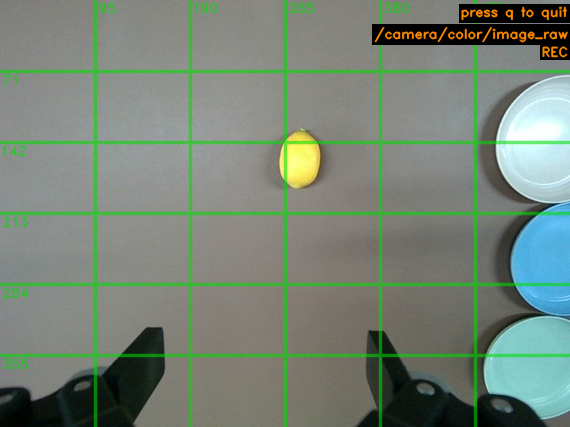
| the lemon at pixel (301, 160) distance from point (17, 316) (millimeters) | 584 |
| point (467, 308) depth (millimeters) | 609 |
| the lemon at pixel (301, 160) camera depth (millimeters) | 517 |
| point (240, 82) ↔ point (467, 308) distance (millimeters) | 550 |
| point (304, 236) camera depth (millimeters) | 593 |
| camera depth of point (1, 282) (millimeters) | 611 |
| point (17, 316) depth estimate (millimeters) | 620 |
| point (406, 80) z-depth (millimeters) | 553 |
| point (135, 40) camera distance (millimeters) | 548 |
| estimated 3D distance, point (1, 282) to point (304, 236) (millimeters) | 546 |
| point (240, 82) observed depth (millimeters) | 556 |
